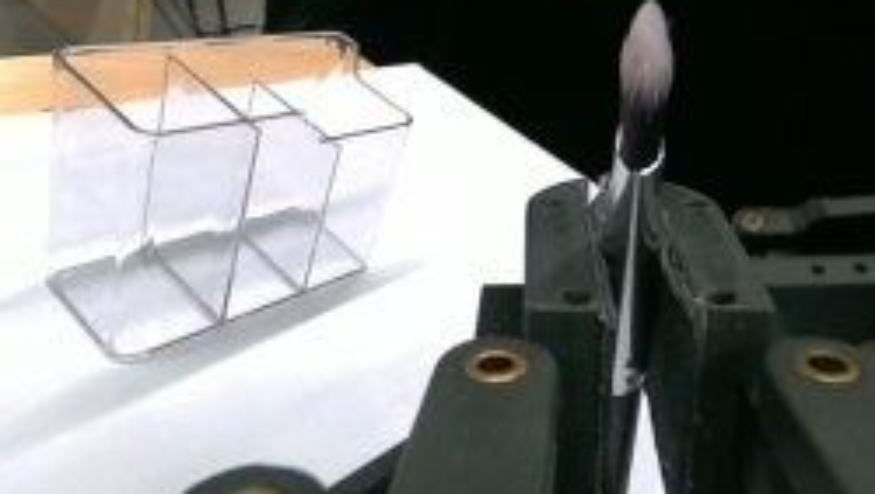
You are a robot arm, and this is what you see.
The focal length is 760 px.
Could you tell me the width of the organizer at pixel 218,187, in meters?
approx. 0.134 meters
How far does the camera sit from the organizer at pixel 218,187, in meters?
approx. 0.267 meters
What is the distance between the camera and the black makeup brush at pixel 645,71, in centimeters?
approx. 8.1 centimeters
